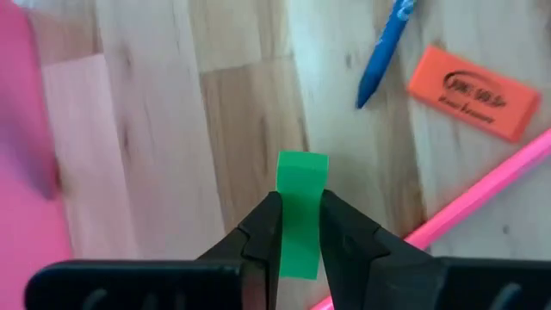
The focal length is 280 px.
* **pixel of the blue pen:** (385,47)
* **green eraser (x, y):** (300,194)
